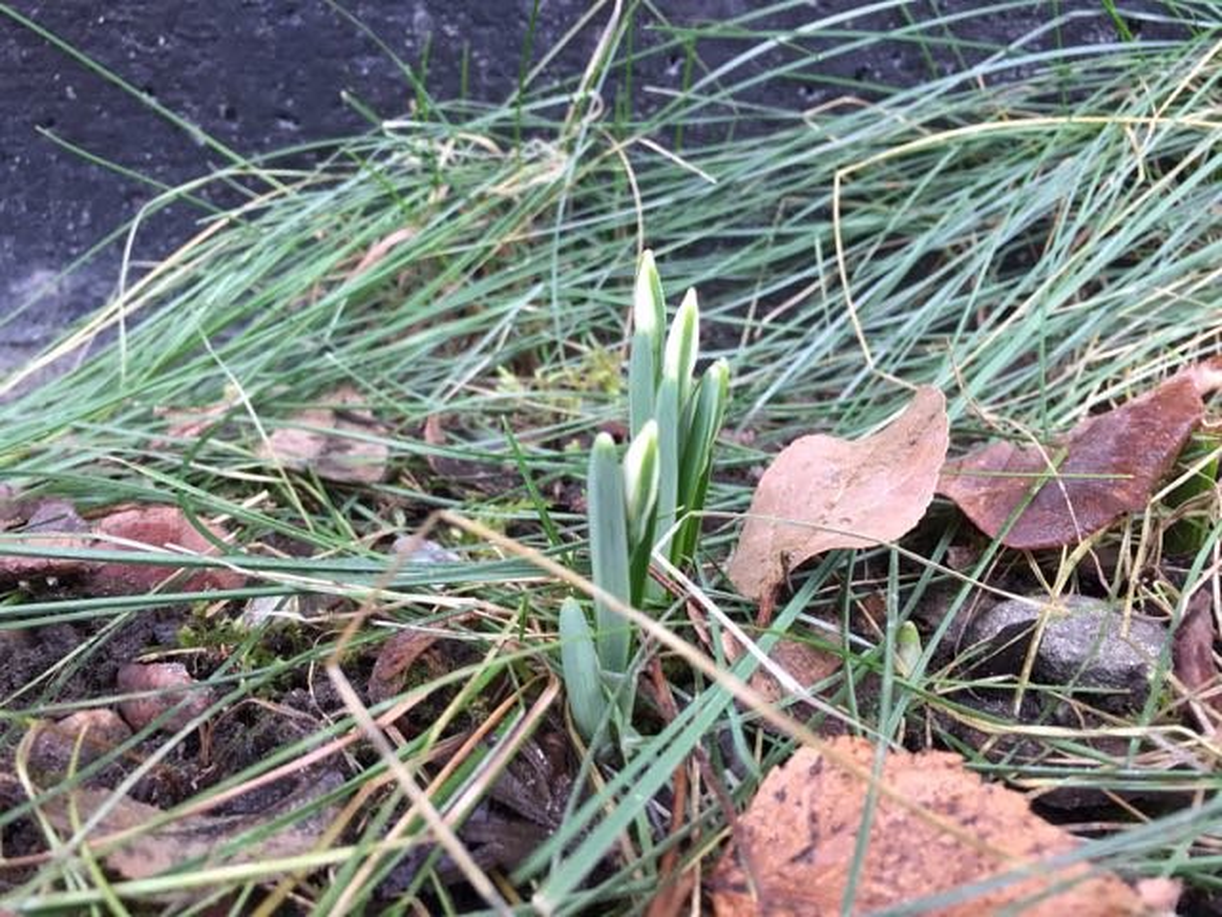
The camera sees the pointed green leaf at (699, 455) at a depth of 0.32m.
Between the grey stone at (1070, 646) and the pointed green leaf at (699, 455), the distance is 0.09m.
